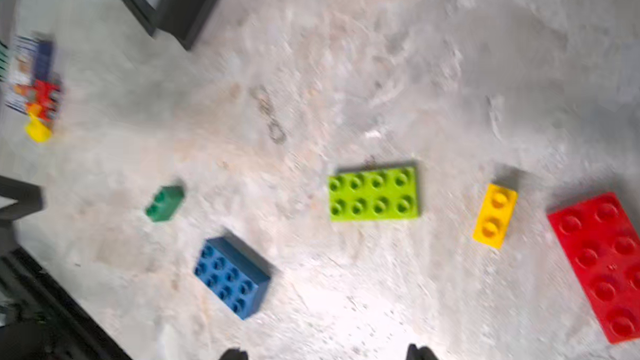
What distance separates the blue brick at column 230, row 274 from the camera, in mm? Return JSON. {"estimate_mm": 283}
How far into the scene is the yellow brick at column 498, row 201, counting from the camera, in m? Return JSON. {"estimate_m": 0.203}
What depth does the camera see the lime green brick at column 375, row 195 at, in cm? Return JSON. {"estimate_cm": 24.1}
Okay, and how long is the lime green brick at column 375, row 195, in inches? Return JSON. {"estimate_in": 2.4}
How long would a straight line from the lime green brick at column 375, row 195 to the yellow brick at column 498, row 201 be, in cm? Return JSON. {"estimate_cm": 7.4}
